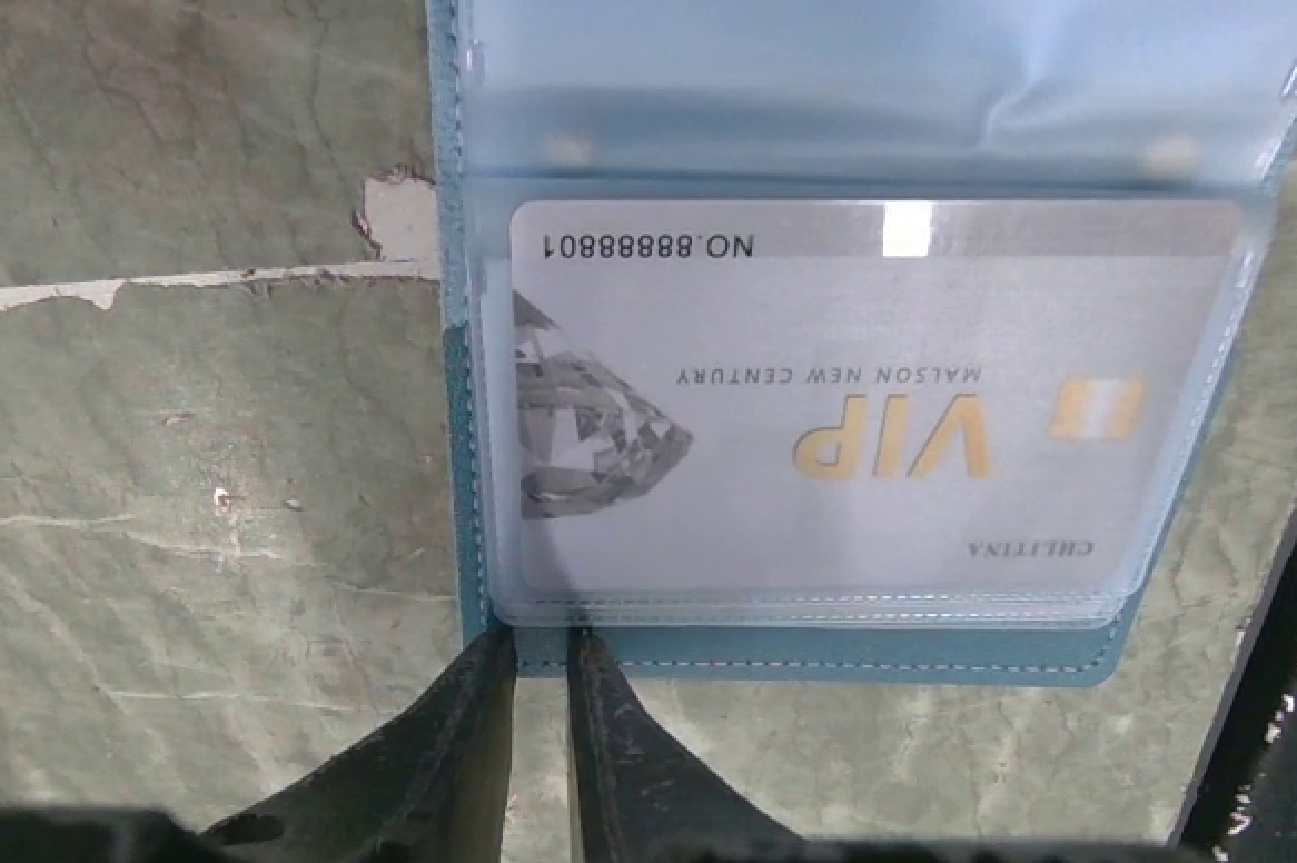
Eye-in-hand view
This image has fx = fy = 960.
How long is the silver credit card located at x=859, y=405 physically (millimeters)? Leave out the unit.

93

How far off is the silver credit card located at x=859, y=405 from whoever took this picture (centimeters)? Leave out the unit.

12.3

